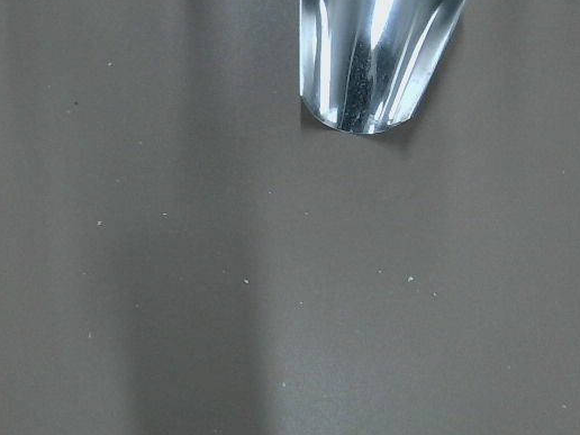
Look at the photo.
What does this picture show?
A shiny, curved metal piece like a scoop reaches in from the top over a plain grey surface dotted with a few small pale specks.
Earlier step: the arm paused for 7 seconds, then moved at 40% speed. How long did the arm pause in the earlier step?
7 seconds
Report the depth value at the metal scoop at pixel 380,32. In meters, please. Reply in plain English.
Looks like 0.302 m.
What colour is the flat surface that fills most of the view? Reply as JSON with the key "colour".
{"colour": "grey"}
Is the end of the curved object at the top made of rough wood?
No, it's smooth and shiny, like metal.
How far is it from the metal scoop at pixel 380,32 over to point 56,110, in meters? Reply in plain English.
roughly 0.211 m
